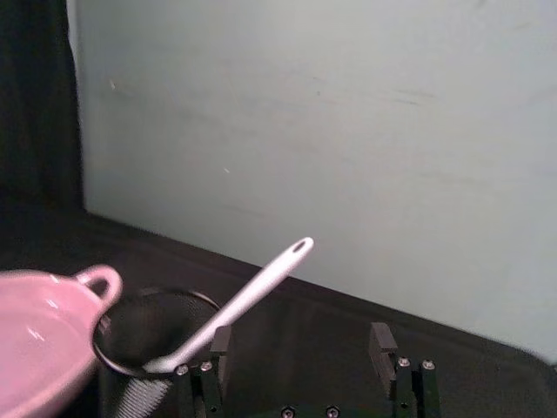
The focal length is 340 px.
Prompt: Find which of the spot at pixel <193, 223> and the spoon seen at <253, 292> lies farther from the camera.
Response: the spot at pixel <193, 223>

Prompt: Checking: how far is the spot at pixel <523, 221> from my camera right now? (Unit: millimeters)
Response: roughly 680 mm

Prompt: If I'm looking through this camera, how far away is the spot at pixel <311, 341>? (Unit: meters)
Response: roughly 0.394 m

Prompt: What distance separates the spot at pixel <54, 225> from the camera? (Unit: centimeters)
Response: roughly 51.5 cm

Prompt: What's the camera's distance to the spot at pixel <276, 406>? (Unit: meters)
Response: roughly 0.320 m

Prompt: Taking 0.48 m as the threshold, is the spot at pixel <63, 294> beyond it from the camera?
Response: no

